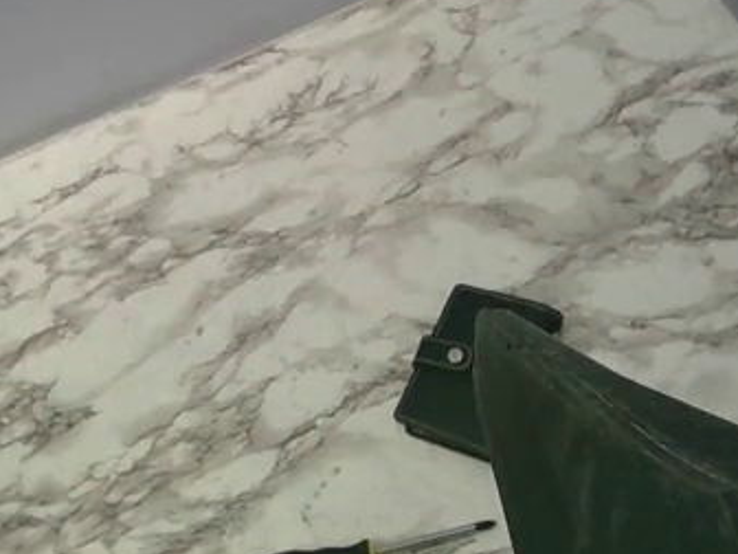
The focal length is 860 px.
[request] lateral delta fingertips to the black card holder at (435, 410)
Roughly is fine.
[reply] 126mm right.
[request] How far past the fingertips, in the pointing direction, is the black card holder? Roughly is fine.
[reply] 182mm.
